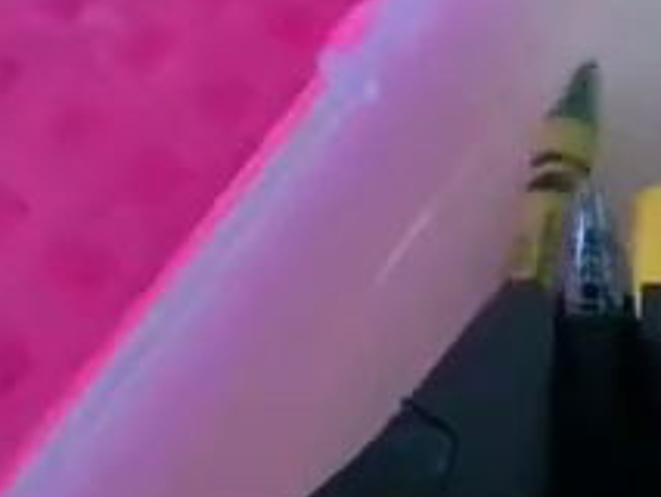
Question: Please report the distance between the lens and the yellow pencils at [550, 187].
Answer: Around 14.4 cm.

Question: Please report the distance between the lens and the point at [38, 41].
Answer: Around 17.6 cm.

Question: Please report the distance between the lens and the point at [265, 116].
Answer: Around 16.5 cm.

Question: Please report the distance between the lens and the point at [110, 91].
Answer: Around 17.0 cm.

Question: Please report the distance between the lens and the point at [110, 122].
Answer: Around 16.8 cm.

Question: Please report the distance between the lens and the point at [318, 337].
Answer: Around 14.8 cm.

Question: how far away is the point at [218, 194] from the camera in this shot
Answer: Around 16.1 cm.

